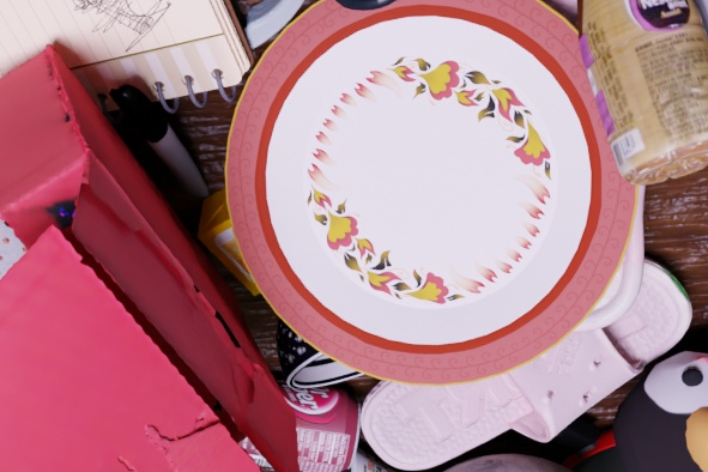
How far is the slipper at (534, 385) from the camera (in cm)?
73.3
